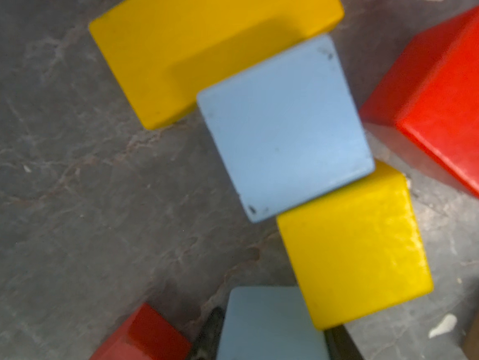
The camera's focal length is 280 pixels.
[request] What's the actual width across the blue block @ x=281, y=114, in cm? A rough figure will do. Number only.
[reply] 3
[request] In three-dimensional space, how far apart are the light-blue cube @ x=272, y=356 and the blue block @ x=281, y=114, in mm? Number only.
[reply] 58
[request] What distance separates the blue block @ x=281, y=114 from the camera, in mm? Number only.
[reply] 59
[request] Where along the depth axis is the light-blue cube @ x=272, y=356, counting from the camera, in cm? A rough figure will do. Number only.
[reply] 7
